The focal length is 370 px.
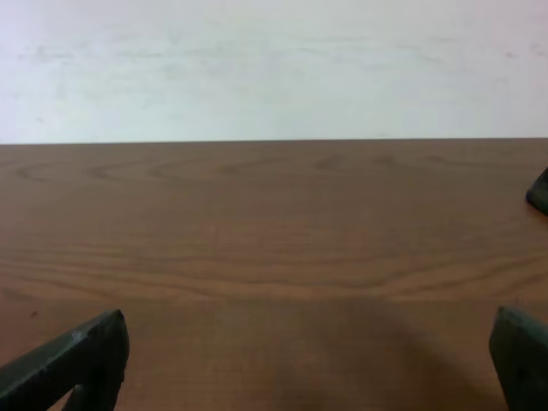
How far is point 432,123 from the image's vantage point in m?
0.55

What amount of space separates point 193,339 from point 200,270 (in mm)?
80

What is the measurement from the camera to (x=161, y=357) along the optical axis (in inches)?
11.05

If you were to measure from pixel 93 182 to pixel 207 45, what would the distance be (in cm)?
24.8

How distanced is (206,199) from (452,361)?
321mm

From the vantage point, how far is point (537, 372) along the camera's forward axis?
0.07 metres

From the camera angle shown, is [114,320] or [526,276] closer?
[114,320]

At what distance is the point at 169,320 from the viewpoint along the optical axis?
12.19 inches

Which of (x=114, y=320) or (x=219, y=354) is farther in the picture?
(x=219, y=354)

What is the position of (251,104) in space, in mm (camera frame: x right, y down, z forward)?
(-33, -154, 571)

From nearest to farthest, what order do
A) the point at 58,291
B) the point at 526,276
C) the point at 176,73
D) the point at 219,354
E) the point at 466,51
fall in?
1. the point at 219,354
2. the point at 526,276
3. the point at 58,291
4. the point at 466,51
5. the point at 176,73

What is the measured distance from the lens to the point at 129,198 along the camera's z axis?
0.48m

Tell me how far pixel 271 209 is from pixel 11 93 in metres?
0.49

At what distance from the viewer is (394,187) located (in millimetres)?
459

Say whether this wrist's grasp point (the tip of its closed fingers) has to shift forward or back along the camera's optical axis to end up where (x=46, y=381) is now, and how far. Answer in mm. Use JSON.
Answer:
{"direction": "back", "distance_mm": 24}

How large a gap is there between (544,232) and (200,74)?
19.31 inches

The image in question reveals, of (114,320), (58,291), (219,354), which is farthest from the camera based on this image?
(58,291)

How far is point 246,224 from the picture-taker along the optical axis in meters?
0.41

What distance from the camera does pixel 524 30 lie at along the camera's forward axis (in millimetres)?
470

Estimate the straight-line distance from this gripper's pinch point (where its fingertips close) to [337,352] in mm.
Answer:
194

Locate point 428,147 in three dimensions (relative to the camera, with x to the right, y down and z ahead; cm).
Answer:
(23.7, -8.8, 54.8)

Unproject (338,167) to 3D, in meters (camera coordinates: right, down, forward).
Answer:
(0.091, -0.053, 0.513)

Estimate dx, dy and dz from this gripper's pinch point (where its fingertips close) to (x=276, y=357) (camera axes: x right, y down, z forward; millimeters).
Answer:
(-6, 77, 177)

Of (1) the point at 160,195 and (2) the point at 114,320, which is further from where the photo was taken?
(1) the point at 160,195

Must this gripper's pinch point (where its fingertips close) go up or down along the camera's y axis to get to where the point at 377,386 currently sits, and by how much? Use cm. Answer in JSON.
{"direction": "down", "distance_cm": 8.8}

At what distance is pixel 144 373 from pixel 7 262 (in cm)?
22.0

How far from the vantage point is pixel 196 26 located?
523 millimetres
